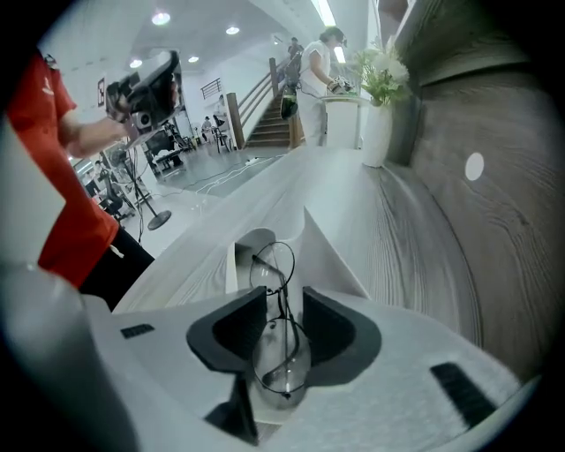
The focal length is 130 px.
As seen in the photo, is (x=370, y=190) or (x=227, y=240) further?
(x=370, y=190)

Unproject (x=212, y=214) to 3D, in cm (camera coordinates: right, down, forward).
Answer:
(-14.3, -1.7, 24.6)

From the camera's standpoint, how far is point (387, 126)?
0.25m

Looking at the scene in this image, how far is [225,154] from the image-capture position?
2.54 m

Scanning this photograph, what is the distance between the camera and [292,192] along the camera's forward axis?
0.27 metres

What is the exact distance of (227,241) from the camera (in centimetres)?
18.9

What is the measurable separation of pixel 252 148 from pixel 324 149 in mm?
2630

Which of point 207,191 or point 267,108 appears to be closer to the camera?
point 207,191

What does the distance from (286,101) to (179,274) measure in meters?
1.97

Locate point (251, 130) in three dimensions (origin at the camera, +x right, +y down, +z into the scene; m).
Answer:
(-0.825, -2.336, 2.903)

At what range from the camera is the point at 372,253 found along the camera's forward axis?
14.8 cm

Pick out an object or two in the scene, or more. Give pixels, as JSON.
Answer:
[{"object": "open white glasses case", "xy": [257, 252]}]

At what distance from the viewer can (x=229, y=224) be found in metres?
0.22

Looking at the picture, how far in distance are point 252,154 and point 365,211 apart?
97.58 inches

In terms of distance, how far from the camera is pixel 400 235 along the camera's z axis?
160 millimetres

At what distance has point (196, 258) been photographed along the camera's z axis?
0.17 meters

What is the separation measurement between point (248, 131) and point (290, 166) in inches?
131.87
